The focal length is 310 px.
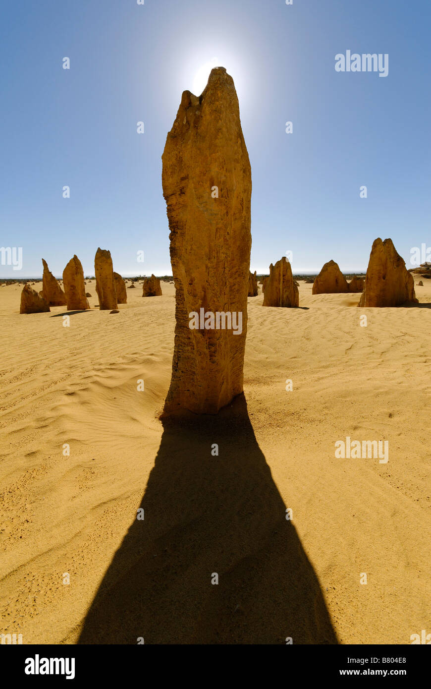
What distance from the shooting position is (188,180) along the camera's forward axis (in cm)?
301

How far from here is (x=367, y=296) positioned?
10.5 metres

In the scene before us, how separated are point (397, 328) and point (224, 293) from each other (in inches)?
207

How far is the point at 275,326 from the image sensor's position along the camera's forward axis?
24.7 feet

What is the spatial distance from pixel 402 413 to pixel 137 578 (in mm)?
2872

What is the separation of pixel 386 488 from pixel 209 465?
1.34 m

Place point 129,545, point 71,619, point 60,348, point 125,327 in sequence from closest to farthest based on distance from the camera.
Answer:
1. point 71,619
2. point 129,545
3. point 60,348
4. point 125,327

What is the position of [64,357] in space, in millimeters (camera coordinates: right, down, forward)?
(-2592, 216, 5371)

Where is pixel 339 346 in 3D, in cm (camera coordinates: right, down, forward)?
(229, 4, 580)

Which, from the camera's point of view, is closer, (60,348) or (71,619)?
(71,619)

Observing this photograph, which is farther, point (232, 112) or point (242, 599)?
point (232, 112)

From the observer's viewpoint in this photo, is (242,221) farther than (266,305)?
No

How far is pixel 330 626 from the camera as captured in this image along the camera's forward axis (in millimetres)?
1438

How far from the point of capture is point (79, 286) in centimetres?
1297

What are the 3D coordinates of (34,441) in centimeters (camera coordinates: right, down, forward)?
(-166, 90, 289)

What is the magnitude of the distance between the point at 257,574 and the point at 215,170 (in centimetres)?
303

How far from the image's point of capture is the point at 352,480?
2396mm

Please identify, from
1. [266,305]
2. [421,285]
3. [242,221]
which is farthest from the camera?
[421,285]

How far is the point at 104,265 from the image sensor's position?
12.7 m

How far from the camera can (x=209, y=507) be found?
7.08 feet

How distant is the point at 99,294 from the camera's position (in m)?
13.2

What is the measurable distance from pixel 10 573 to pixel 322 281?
56.7 ft

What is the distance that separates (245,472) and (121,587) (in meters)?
1.21
